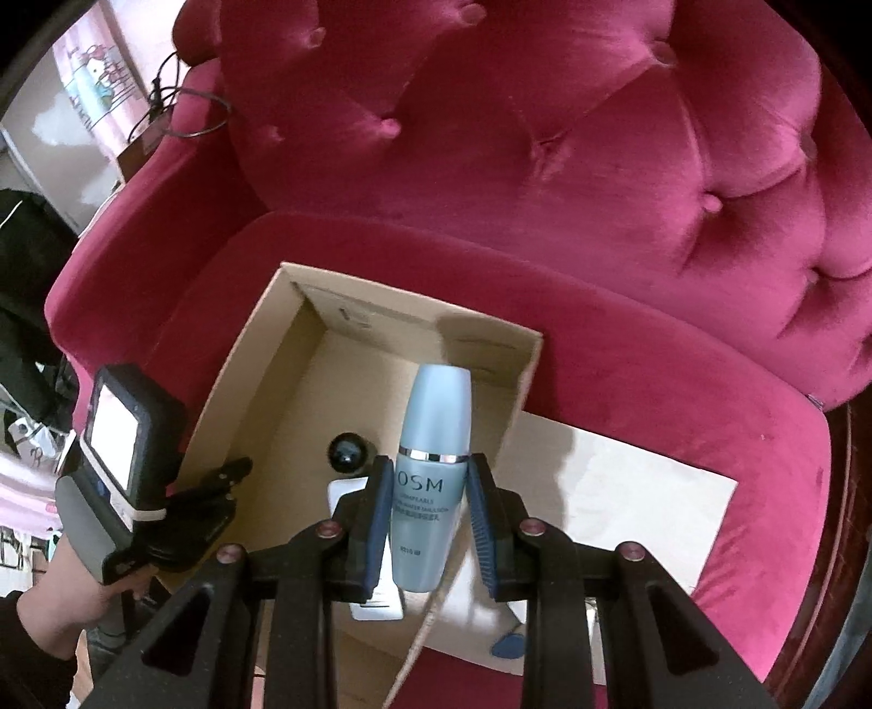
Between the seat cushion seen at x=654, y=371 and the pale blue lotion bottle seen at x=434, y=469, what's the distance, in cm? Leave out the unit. 30.1
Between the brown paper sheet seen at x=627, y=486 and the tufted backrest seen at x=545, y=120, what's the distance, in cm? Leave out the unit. 33.4
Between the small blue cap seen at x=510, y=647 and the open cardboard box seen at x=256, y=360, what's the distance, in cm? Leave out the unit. 32.7
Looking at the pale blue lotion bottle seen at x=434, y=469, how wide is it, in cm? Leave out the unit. 2.4
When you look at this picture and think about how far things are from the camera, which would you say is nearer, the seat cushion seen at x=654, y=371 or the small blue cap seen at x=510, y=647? small blue cap
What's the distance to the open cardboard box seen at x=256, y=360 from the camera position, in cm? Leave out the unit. 24.6
